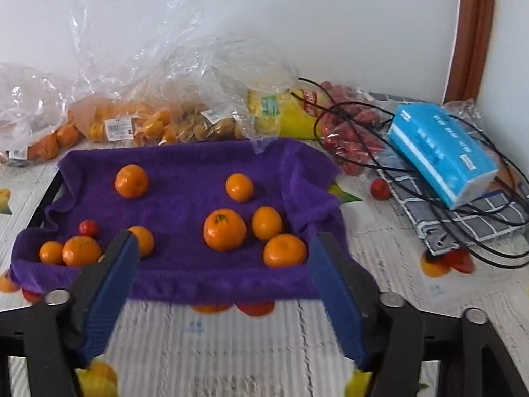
> Seen from the reverse side of a transparent slide of this photo, which side of the oval orange at column 223, row 230 is the blue tissue pack on: right or left? Answer in JSON.
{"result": "left"}
> If this photo were flipped left-to-right, would the oval orange at column 223, row 230 appear to the right or left of the blue tissue pack? Answer in JSON.
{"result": "right"}
